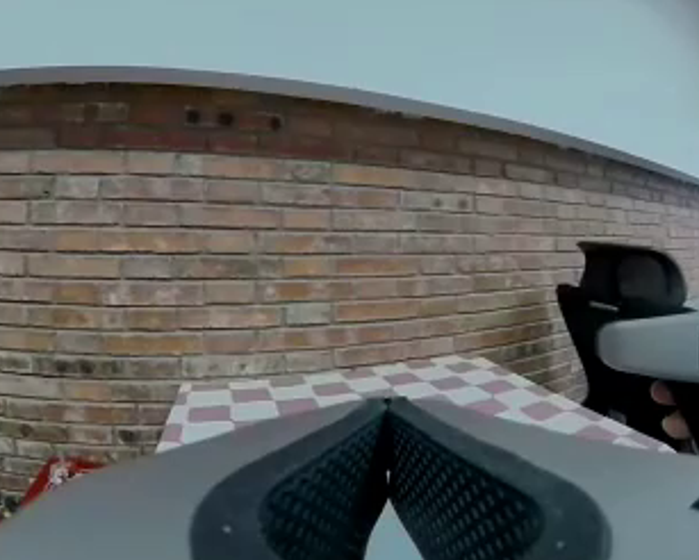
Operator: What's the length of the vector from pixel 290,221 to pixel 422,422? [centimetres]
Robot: 75.0
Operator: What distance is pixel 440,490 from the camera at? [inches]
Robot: 3.3
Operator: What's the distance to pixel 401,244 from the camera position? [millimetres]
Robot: 896
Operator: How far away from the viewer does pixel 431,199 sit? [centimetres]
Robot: 90.5
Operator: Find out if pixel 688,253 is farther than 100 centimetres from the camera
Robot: yes
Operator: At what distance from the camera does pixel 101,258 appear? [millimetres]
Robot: 696
